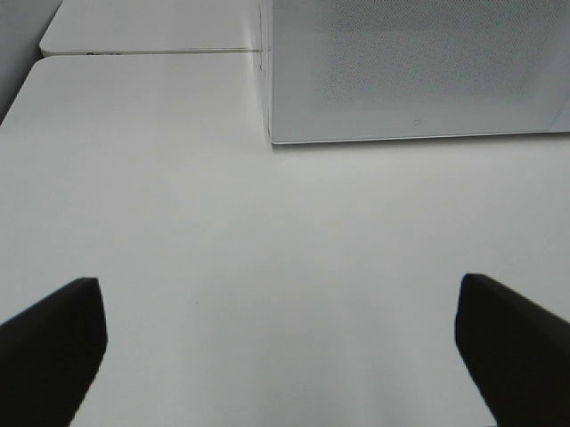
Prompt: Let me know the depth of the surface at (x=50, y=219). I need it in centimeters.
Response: That's 45.0 centimeters.

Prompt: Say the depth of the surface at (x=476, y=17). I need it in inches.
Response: I'd estimate 15.6 inches.

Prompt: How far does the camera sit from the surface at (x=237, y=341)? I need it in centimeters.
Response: It's about 36.5 centimeters away.

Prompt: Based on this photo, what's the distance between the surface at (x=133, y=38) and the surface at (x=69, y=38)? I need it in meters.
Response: Straight line: 0.096 meters.

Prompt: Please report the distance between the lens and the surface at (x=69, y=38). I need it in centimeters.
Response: Estimated at 68.5 centimeters.

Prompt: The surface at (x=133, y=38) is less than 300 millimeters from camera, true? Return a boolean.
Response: false

